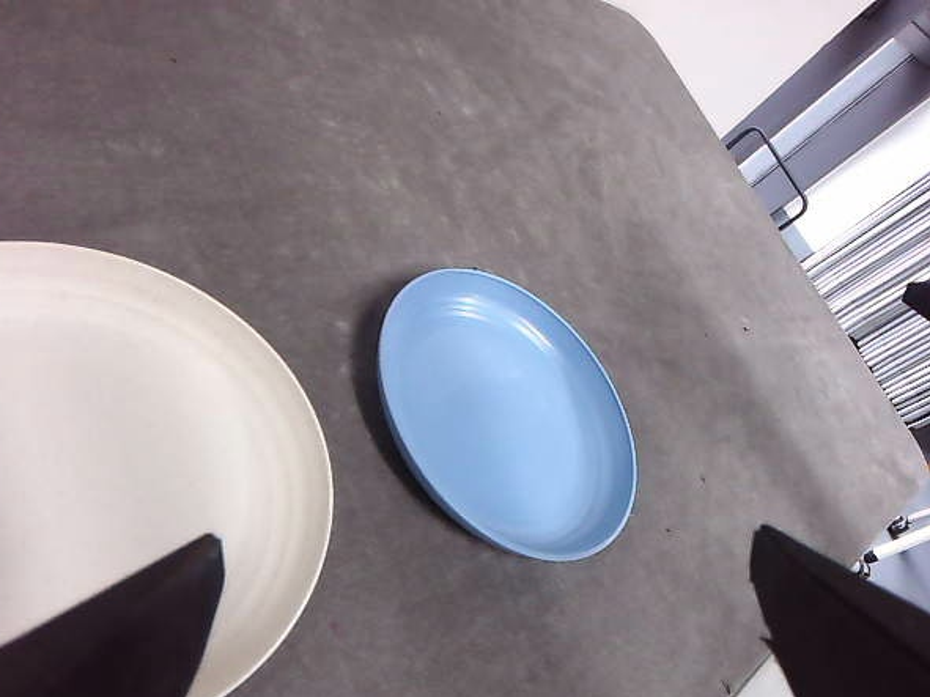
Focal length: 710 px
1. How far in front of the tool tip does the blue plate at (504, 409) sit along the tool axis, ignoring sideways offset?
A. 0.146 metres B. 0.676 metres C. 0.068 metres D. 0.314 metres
D
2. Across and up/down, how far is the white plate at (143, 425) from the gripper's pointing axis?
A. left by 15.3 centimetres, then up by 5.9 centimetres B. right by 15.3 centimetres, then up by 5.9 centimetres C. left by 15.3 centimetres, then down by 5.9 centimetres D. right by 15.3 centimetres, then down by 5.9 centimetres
C
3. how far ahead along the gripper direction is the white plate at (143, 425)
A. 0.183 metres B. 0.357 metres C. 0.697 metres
A
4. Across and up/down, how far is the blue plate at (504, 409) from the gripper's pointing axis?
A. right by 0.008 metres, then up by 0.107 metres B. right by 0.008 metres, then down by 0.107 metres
B
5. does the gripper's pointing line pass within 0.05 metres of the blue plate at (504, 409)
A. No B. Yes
A
